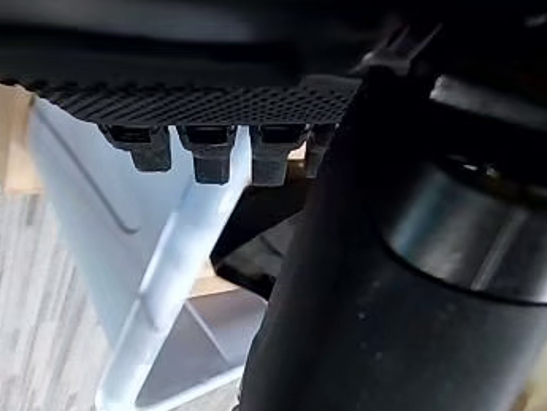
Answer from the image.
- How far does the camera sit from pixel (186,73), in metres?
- 0.072 metres
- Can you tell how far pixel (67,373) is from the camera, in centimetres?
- 116.9 centimetres
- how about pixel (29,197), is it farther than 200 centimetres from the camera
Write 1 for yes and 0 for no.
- 0
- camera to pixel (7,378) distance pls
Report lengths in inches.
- 40.1 inches
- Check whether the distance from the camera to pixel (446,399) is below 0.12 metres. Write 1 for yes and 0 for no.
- 1
